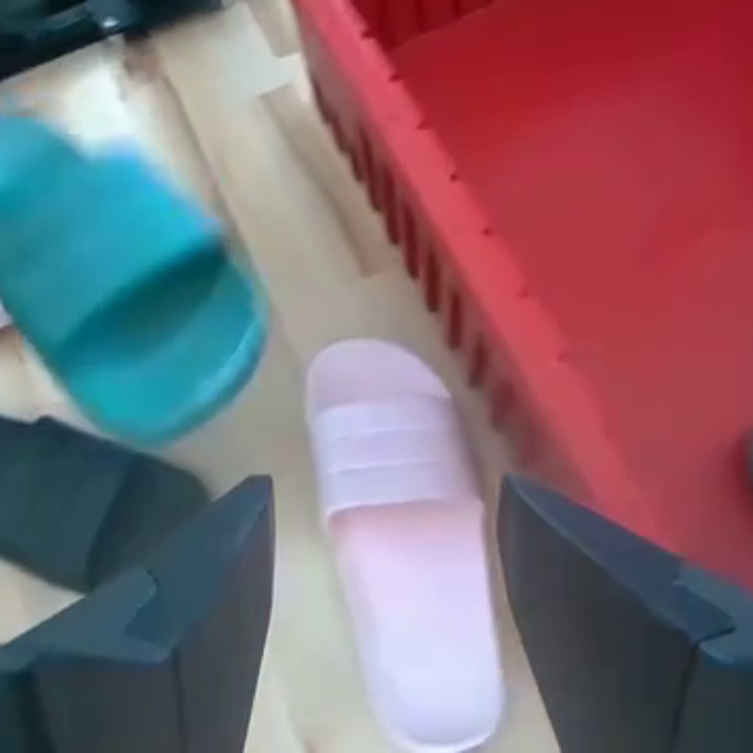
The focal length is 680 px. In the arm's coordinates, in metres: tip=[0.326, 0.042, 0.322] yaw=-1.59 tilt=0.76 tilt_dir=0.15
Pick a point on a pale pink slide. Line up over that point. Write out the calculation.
Pale pink slide: at (394, 513)
Spot straight below the gripper: (435, 612)
Gap right in the image ≈ -0.023 m
Gap up in the image ≈ 0.062 m
Image right, in the arm's axes = (cos(yaw), sin(yaw)) = (cos(-1.59), sin(-1.59)) = (-0.019, -1.000)
Image up, in the arm's axes = (-sin(yaw), cos(yaw)) = (1.000, -0.019)
Move = gap right × image right + gap up × image up = -0.023 × (-0.019, -1.000) + 0.062 × (1.000, -0.019) = (0.062, 0.022) m
New position = tip + move = (0.326, 0.042) + (0.062, 0.022) = (0.388, 0.064) m
Length of the move = √(0.062² + 0.022²) = 0.066 m
Already lined up (within 0.02 m)? 0.066 ≥ 0.02, so no
